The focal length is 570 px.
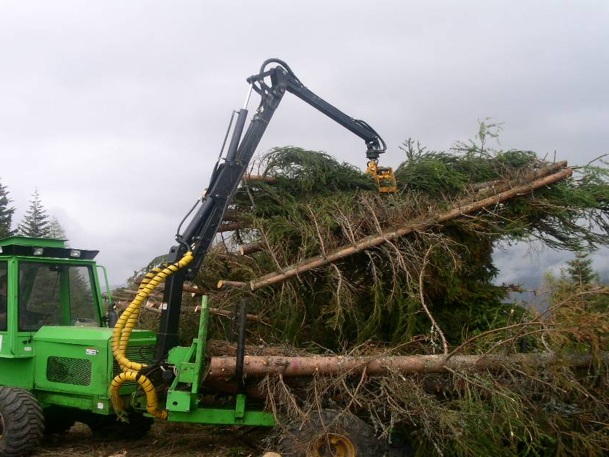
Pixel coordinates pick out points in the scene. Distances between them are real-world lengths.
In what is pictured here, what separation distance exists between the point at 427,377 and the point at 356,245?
1.76m

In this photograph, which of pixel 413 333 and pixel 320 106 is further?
pixel 320 106

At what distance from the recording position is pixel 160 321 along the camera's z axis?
5.93 meters

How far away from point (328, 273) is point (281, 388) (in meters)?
1.58

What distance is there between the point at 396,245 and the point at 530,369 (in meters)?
2.04

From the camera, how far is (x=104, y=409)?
580 cm

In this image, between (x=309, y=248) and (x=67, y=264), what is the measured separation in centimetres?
288

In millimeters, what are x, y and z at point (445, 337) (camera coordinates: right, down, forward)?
(1593, 1227, 6443)

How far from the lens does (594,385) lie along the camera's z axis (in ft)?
16.9

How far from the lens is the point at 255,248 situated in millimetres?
7069

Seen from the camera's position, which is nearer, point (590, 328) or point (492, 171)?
point (590, 328)

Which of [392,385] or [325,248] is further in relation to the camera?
[325,248]

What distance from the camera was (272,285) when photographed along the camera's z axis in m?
6.57

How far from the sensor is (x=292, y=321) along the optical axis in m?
6.35

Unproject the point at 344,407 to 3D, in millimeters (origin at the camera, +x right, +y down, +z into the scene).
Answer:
(371, 1671, 5328)

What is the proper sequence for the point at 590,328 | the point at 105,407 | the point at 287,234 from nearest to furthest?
1. the point at 590,328
2. the point at 105,407
3. the point at 287,234

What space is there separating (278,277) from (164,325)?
1.37 meters

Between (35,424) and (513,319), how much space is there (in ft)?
17.0

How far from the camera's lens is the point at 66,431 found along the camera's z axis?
7.35 m

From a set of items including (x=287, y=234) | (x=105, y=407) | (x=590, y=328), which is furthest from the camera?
(x=287, y=234)

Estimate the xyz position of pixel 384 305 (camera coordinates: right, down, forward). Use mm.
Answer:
(868, 833, 6203)

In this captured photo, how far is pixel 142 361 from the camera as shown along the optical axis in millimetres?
5978

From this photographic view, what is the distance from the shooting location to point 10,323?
6.08 meters
